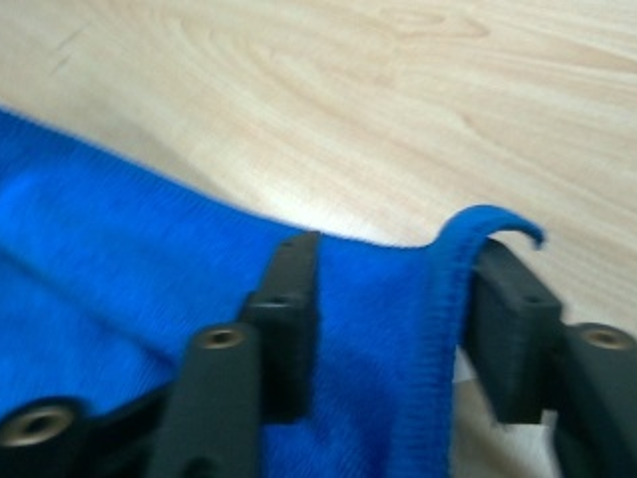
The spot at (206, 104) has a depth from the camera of 23.4 centimeters.
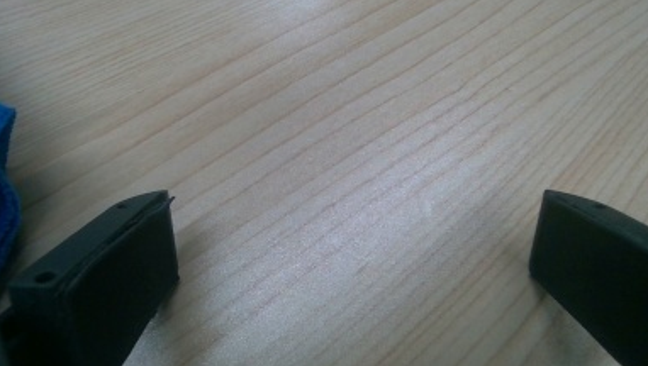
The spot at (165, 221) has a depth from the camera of 7.8 centimeters.
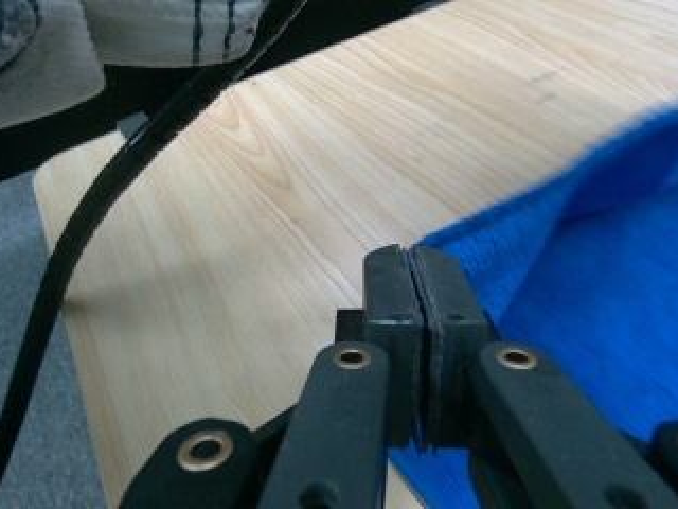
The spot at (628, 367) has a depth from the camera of 16.3 centimeters.
